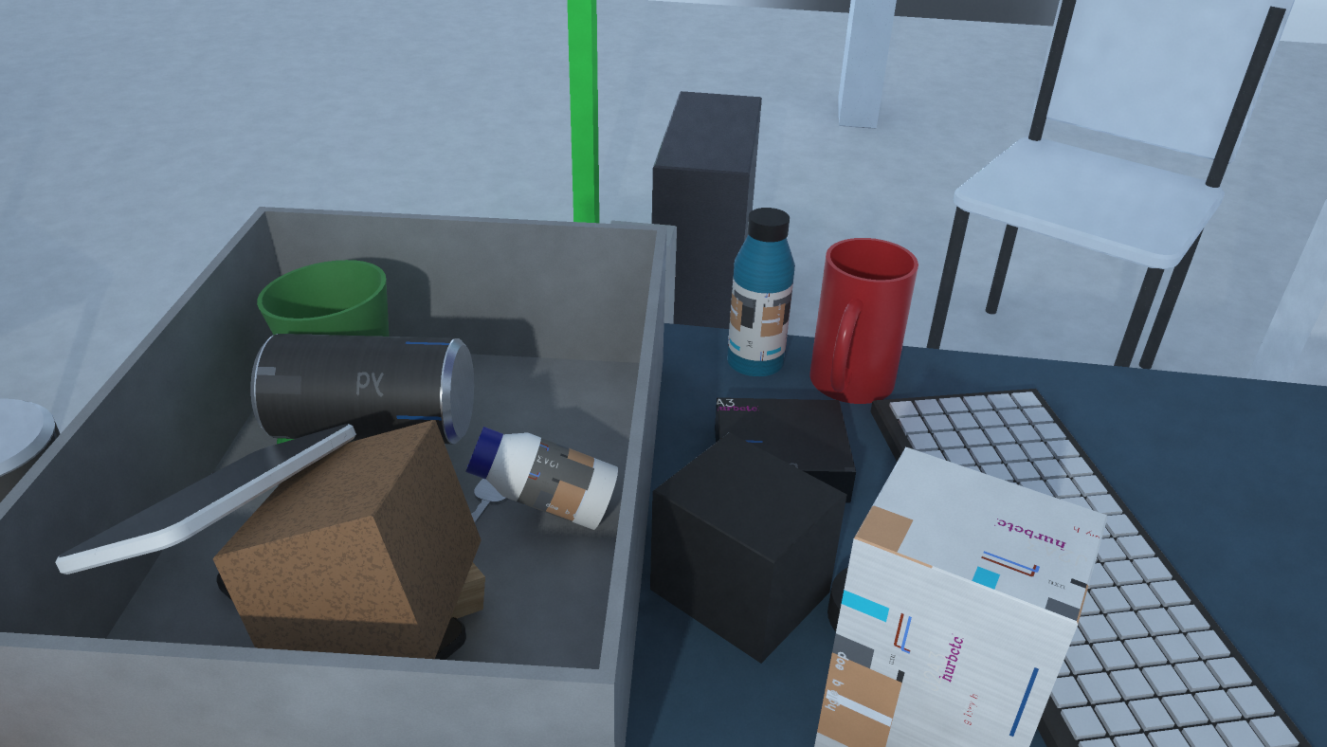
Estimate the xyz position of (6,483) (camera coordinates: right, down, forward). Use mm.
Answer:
(-339, 57, 514)

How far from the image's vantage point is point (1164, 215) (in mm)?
1955

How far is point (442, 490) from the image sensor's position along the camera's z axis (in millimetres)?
523

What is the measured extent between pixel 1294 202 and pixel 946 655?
3322 mm

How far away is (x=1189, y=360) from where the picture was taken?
2.369 m

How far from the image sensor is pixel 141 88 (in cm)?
365.4

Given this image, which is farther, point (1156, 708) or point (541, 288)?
point (541, 288)

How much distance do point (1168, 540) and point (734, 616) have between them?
0.302 m

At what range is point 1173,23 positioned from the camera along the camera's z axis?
198.8 cm

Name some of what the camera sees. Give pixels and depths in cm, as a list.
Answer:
- can [361, 384]: 59.4 cm

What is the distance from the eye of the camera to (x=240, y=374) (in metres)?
0.702

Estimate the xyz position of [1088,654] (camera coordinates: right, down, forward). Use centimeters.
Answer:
(23.3, 15.4, 54.7)

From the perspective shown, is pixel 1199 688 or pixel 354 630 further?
pixel 1199 688

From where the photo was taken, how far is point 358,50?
4.067m

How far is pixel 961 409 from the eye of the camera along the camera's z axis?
2.385 feet

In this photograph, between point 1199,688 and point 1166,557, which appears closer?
point 1199,688

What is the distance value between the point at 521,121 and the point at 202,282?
2.966m

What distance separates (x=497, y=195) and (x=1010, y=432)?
2477 mm
